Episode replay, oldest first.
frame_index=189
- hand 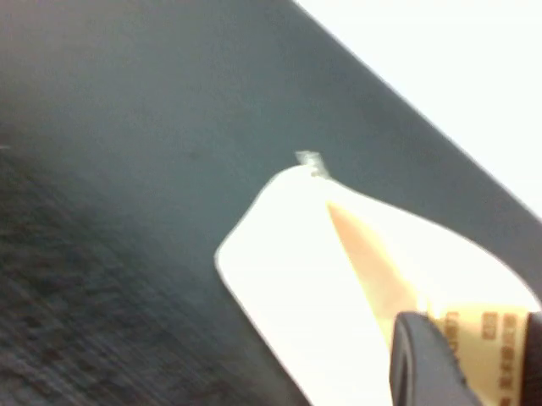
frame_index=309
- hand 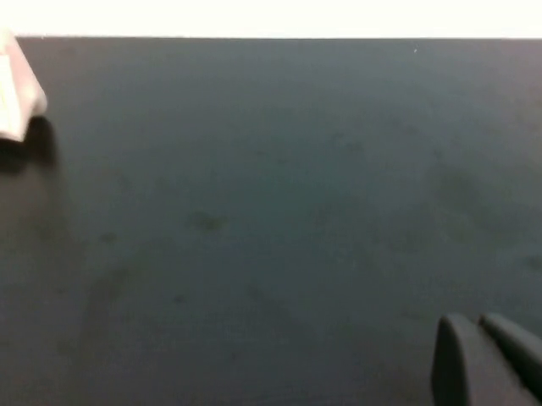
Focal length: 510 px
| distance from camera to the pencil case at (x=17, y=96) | 37.4 cm |
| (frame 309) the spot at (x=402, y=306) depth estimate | 29.0 cm |
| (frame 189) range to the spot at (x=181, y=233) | 27.5 cm |
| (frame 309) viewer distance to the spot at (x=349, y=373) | 25.5 cm |
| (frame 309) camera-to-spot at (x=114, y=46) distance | 49.2 cm |
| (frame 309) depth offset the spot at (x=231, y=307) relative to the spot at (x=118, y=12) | -28.4 cm |
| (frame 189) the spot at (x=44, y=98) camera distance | 27.6 cm |
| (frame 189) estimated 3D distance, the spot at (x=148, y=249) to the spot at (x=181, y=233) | 2.0 cm |
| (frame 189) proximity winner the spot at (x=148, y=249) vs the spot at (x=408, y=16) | the spot at (x=148, y=249) |
